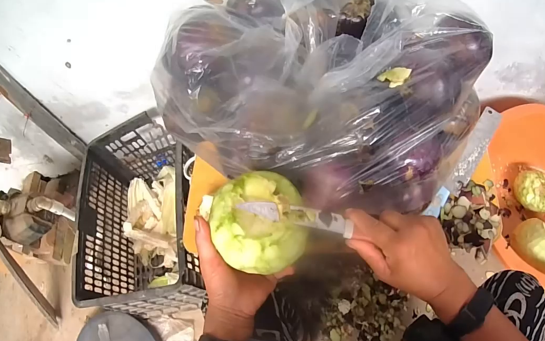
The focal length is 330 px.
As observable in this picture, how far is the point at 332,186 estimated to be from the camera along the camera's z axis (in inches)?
15.73

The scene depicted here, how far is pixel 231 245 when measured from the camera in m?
0.311

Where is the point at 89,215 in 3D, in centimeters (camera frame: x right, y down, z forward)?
(-49.8, 9.6, 77.1)

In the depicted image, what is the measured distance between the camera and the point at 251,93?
395 millimetres

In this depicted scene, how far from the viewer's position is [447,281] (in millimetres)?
276

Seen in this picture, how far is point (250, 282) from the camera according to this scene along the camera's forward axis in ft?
1.144

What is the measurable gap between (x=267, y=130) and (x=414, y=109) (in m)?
0.167

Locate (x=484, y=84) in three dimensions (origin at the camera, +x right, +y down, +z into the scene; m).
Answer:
(0.582, -0.279, 0.761)

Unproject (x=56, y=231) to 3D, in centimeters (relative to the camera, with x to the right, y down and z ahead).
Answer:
(-78.0, 16.8, 95.6)

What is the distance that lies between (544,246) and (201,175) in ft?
2.515

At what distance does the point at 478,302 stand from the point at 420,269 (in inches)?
2.95

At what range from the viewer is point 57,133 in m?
0.928

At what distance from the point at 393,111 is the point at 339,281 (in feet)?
1.820

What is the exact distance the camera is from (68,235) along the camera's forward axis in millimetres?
995

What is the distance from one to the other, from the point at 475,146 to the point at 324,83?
0.365m

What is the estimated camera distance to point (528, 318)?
0.255 meters

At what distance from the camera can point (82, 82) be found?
826mm

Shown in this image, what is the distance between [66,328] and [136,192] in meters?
0.553
